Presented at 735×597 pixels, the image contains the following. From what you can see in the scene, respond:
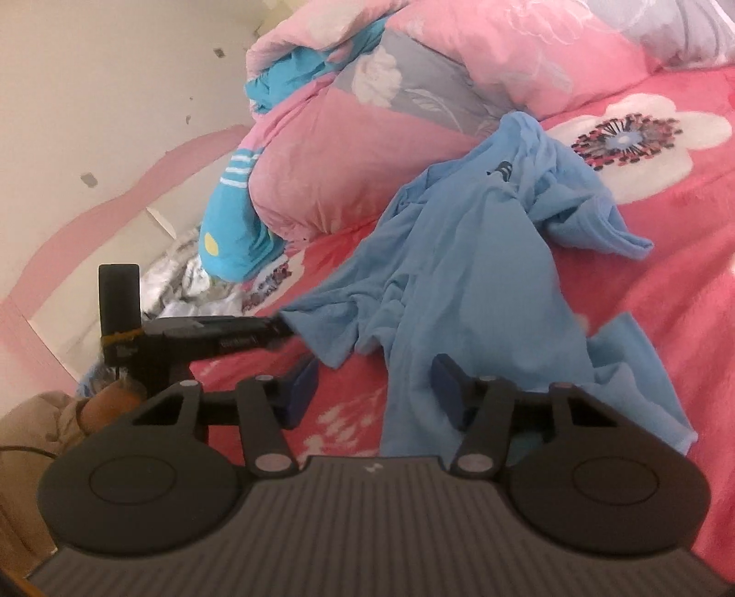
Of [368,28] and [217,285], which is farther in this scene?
[217,285]

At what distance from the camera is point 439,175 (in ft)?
1.420

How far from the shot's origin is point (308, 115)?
0.536 m

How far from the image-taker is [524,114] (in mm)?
332

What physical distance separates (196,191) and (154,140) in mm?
367

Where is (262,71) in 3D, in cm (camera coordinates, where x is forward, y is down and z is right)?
(75.4, -56.4, -29.6)

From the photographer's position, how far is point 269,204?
0.586 meters

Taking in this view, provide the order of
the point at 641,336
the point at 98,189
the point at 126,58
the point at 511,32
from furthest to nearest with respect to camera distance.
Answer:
the point at 126,58 → the point at 98,189 → the point at 511,32 → the point at 641,336

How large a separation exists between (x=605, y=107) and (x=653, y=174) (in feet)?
0.658

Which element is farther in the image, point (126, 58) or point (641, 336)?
point (126, 58)

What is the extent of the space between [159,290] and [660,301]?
1043 mm

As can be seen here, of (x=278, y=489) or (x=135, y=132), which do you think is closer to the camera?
(x=278, y=489)

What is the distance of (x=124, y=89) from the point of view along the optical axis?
1124 millimetres

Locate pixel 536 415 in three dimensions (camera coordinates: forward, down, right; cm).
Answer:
(7.5, 3.3, 4.1)

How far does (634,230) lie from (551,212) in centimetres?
5.9

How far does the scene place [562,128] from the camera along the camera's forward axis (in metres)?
0.358

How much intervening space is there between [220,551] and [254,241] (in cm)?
68.4

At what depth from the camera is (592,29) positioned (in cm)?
25.1

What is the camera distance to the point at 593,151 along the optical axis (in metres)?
0.279

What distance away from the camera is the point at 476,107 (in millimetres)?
444

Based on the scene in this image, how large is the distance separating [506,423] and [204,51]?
2331 mm

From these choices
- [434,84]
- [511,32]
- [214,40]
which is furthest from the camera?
[214,40]

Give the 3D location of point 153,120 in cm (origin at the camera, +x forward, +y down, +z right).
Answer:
(124.6, -77.6, -104.4)
